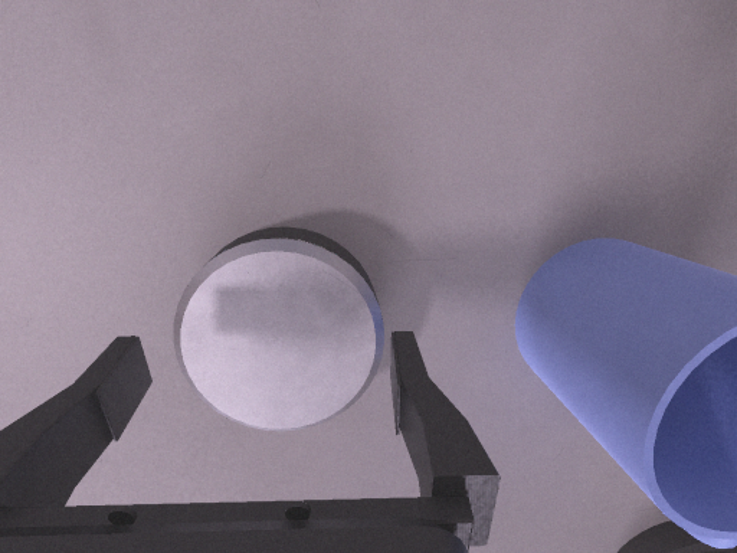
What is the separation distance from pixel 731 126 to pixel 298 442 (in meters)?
0.257

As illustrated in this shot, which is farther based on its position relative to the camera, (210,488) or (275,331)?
(210,488)

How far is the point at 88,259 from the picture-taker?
19.8 cm

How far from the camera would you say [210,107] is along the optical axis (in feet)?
0.607

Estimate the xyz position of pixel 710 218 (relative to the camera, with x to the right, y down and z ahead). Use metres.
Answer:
(0.166, -0.028, 0.217)

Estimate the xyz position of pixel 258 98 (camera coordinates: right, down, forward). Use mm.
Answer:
(-46, -74, 186)

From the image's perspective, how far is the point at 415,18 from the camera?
18.2 cm

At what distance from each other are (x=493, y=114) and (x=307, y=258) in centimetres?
10.3

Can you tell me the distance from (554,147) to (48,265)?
0.758 feet

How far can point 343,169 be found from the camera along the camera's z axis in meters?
0.196

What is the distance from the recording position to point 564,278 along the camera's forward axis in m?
0.195

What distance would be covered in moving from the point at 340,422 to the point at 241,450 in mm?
53

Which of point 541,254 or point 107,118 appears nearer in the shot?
point 107,118

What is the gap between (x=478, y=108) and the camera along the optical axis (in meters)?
0.194

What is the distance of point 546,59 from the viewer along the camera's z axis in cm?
19.1

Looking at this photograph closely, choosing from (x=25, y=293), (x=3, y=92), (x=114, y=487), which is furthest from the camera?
(x=114, y=487)

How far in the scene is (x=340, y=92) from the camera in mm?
188
